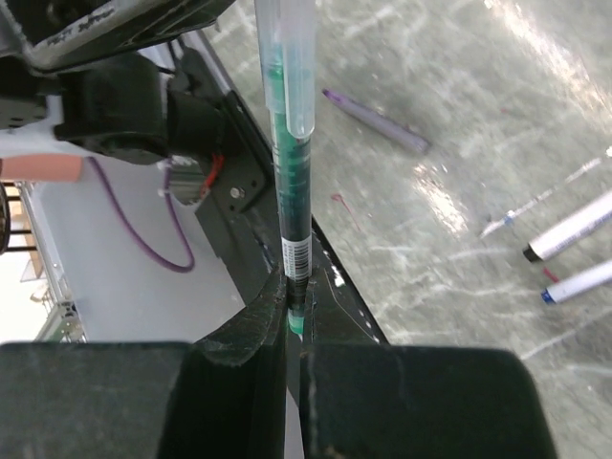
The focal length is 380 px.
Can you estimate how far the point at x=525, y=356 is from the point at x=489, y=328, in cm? Close to 2.7 centimetres.
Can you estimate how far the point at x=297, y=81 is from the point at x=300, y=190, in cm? Close to 3.1 centimetres.
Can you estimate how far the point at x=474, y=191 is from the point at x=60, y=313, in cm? Close to 69.2 centimetres.
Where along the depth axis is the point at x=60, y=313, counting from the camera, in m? The depth is 0.644 metres.
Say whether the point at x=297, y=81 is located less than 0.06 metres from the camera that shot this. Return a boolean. false
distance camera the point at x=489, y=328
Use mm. The depth is 261 millimetres.
